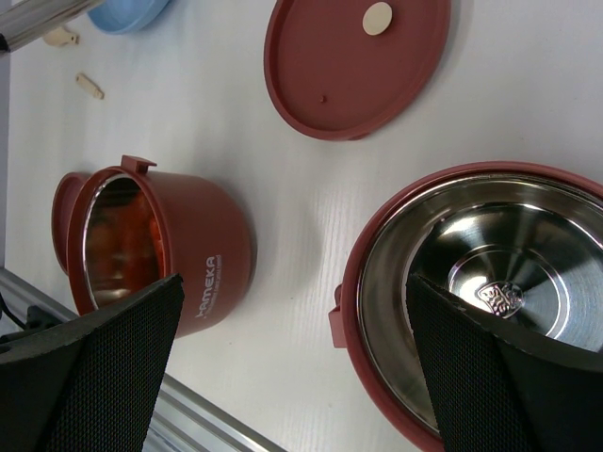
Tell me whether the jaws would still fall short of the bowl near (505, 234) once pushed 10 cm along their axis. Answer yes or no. No.
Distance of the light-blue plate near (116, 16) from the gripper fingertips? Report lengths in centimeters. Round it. 44 cm.
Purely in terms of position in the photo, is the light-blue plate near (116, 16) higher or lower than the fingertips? Higher.
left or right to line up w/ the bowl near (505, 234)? Right.
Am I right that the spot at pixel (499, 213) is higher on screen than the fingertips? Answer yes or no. Yes.
